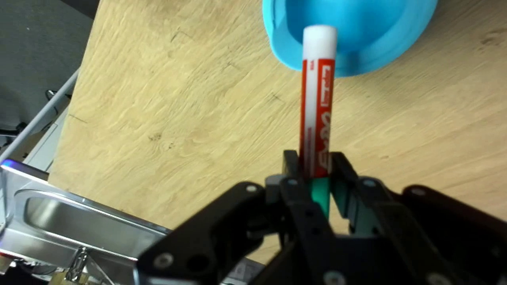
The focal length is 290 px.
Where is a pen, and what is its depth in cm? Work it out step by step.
Pixel: (317, 107)
Opposite edges: (314, 177), (320, 25)
Apparent size = sqrt((320 - 314)**2 + (177 - 25)**2) = 152 px
Physical size ~ 7.9 cm
Depth = focal length * physical size / apparent size = 290 * 7.9 / 152 = 15.1 cm
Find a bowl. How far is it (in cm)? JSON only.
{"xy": [380, 59], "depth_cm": 18.7}
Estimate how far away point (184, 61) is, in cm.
31.4
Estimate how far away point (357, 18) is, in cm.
18.7
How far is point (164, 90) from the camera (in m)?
0.351
